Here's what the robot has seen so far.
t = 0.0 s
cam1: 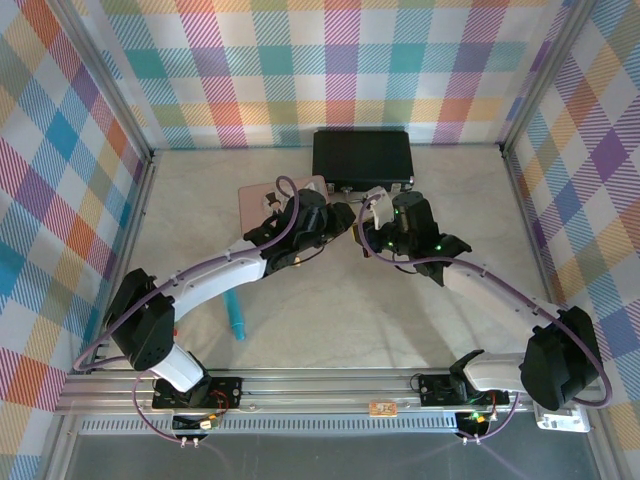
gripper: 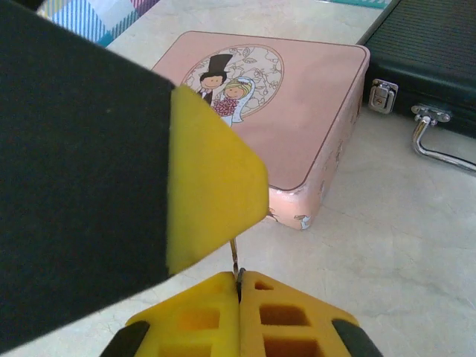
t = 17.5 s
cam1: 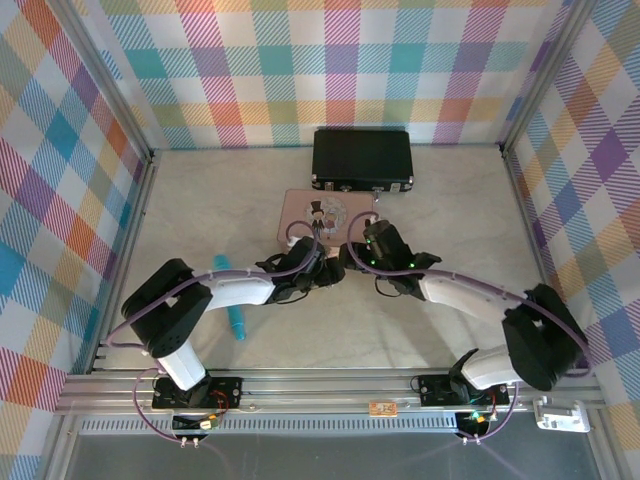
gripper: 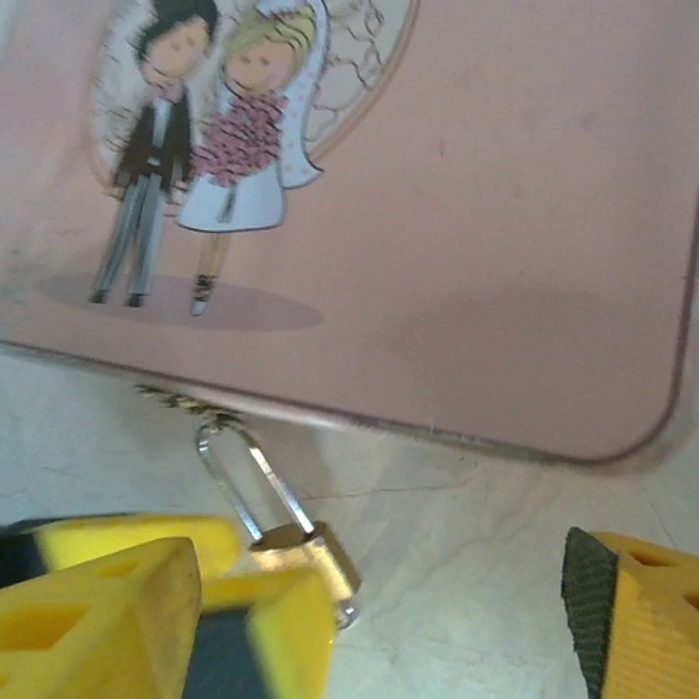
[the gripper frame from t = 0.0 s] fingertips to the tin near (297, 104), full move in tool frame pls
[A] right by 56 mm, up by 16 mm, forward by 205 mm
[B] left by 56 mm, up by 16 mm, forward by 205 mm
A
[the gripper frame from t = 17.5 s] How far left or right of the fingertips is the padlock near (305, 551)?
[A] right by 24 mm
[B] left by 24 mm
B
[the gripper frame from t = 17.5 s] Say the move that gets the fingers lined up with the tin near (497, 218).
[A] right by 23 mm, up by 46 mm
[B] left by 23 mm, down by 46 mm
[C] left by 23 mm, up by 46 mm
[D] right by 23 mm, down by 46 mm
A
